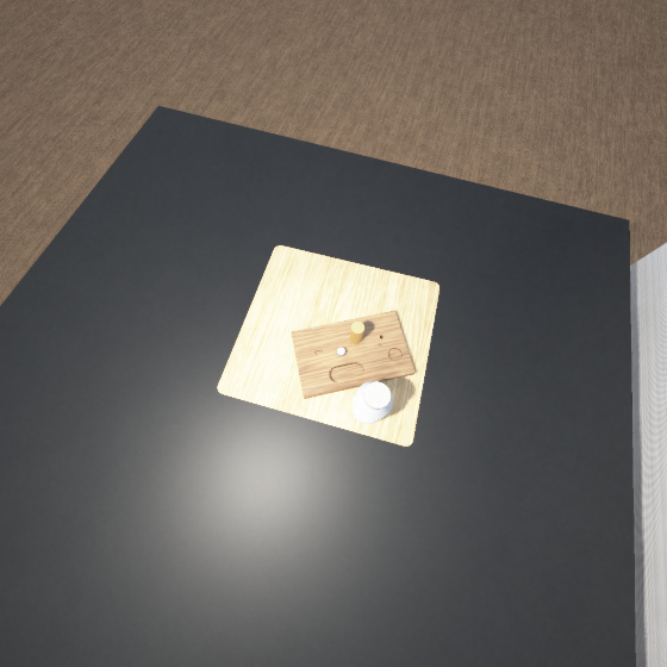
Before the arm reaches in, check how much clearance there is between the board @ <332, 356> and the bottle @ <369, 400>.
Around 0.01 m
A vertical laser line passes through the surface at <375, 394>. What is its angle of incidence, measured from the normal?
Around 0 degrees
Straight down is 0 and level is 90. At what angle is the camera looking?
Around 21 degrees
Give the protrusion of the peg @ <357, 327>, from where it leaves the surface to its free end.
Around 0.04 m
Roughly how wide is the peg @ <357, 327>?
Around 0.02 m
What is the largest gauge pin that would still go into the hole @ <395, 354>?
Around 0.02 m
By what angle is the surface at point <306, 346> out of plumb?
Around 90 degrees
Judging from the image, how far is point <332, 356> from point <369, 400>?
Around 0.12 m
